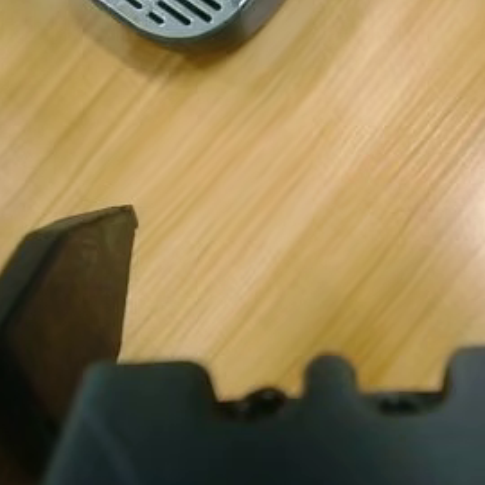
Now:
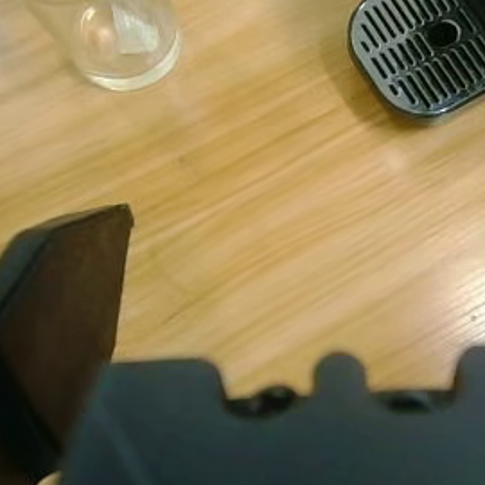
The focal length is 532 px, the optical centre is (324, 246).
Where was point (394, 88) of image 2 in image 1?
[155, 16]
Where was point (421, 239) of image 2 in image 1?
[281, 198]
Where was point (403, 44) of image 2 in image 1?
out of view
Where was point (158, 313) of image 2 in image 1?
out of view
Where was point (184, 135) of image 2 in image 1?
out of view
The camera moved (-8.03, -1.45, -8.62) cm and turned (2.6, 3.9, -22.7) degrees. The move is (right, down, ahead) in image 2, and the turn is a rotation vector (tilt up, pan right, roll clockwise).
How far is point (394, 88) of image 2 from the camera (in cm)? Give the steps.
In image 1: (155, 16)
Lens distortion: small
Corrected for the turn = (155, 16) rotated by (-2.6, -3.9, 22.7) degrees = (217, -14)
Shift in x = 217 - 394 = -177 px
Pixels from centre = 217 - 324 = -107 px
Depth = (focal length * move right - pixels from centre * move ahead) / shift = (532 * (-8.03) - (-107) * (-8.62)) / (-177) = (-4271.96 - 922.34) / (-177) = -5194.3 / (-177) = 29.3 cm
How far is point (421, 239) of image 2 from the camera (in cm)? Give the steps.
In image 1: (281, 198)
Lens distortion: small
Corrected for the turn = (281, 198) rotated by (-2.6, -3.9, 22.7) degrees = (263, 201)
Shift in x = 263 - 421 = -158 px
Pixels from centre = 263 - 324 = -61 px
Depth = (focal length * move right - pixels from centre * move ahead) / shift = (532 * (-8.03) - (-61) * (-8.62)) / (-158) = (-4271.96 - 525.82) / (-158) = -4797.78 / (-158) = 30.4 cm
